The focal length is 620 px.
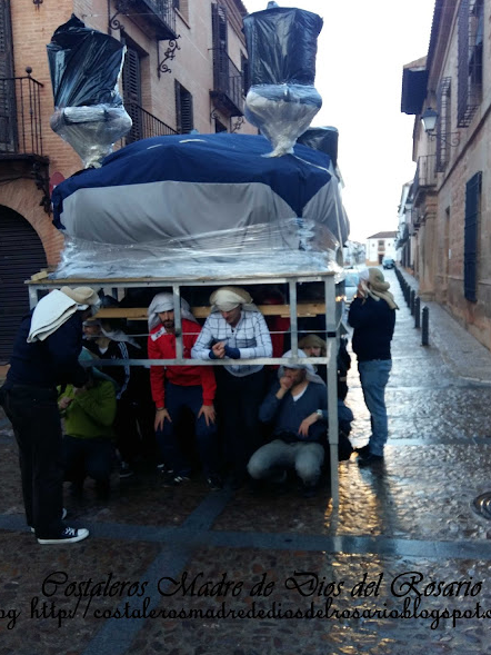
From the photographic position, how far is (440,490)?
191 inches

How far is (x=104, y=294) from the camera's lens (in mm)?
5854

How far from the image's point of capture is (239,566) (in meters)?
3.78

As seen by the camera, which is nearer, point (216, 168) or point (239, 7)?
point (216, 168)

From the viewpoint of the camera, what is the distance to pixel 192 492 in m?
5.09

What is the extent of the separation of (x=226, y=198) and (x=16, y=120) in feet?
24.6

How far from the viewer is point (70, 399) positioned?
16.2ft

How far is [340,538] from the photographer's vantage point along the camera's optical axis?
161 inches

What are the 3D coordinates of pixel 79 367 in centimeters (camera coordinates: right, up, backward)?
(-110, -27, -416)

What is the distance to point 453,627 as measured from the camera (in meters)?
3.09

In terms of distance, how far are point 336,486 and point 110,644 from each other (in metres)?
2.01

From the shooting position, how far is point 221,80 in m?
19.0

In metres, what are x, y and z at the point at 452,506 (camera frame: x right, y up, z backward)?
(1.52, -1.31, -4.55)

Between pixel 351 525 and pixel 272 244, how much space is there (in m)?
2.27

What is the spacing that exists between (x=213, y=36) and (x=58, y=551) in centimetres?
1809

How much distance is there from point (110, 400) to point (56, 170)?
734cm

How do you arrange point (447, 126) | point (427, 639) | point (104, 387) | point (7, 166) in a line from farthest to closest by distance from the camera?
point (447, 126), point (7, 166), point (104, 387), point (427, 639)

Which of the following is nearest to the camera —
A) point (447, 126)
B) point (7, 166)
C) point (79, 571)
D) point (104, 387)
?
point (79, 571)

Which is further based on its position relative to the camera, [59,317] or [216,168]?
[216,168]

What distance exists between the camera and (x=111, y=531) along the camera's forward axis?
4378 millimetres

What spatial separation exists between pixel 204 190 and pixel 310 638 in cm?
340

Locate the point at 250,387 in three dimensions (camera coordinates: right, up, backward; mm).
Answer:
(41, -490, -5095)

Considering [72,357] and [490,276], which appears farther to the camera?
[490,276]
